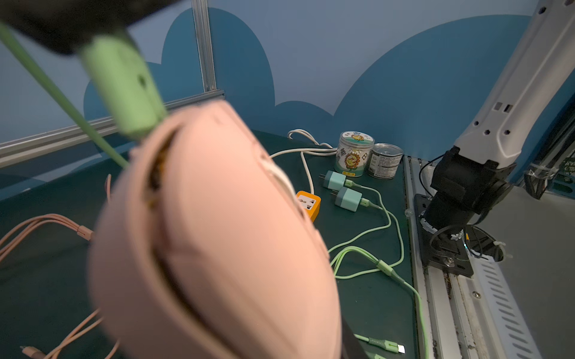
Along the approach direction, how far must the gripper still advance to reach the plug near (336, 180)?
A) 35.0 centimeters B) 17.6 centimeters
A) 35.0 centimeters
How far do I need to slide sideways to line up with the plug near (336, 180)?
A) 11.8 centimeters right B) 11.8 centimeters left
A) 11.8 centimeters right
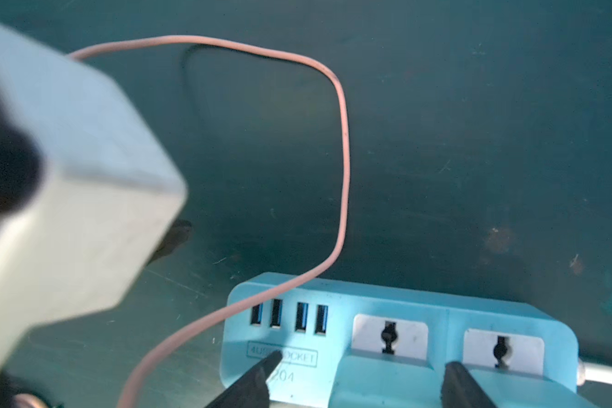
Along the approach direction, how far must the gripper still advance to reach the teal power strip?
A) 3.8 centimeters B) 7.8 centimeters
A) 3.8 centimeters
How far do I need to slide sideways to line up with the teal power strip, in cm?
0.8 centimeters right
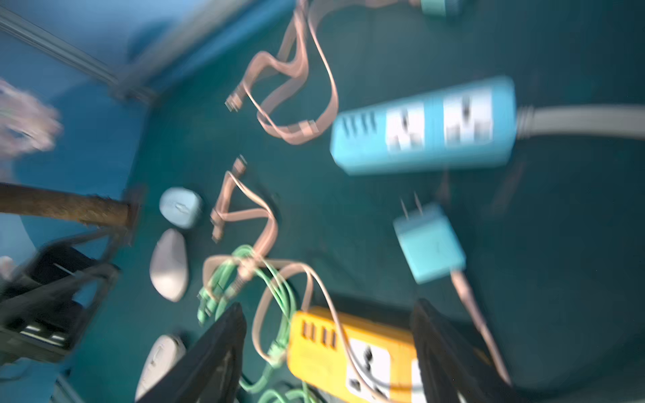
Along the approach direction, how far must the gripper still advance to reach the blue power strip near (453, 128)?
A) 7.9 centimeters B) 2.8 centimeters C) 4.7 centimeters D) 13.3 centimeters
D) 13.3 centimeters
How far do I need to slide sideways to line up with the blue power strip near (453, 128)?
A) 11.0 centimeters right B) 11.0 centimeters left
A) 11.0 centimeters right
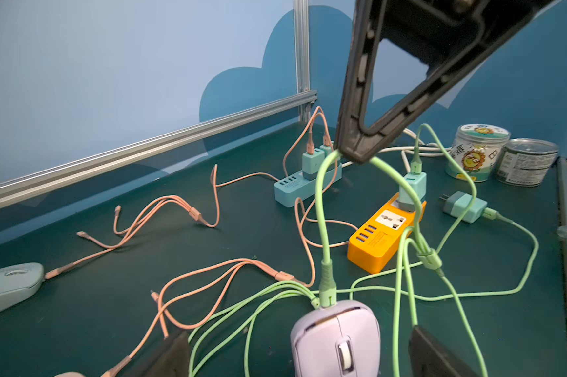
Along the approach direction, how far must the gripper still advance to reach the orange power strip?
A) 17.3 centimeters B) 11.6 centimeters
A) 17.3 centimeters
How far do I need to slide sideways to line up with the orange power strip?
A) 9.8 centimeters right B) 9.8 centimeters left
A) 9.8 centimeters right
